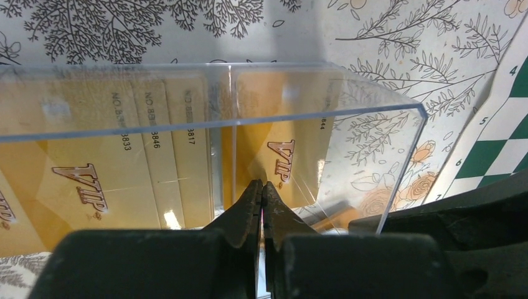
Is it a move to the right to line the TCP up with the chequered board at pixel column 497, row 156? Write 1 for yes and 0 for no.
1
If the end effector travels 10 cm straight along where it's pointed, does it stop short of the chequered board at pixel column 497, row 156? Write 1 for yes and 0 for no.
0
